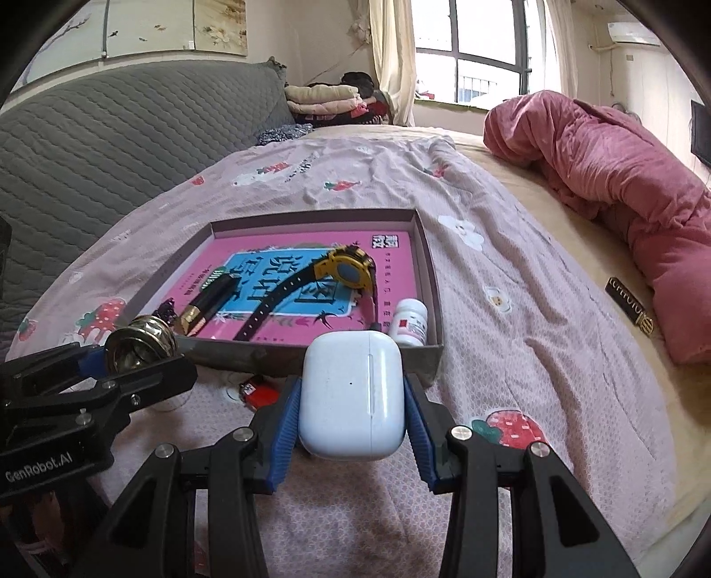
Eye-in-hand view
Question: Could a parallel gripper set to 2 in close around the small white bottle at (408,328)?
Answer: Yes.

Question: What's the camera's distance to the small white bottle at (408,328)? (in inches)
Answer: About 6.9 in.

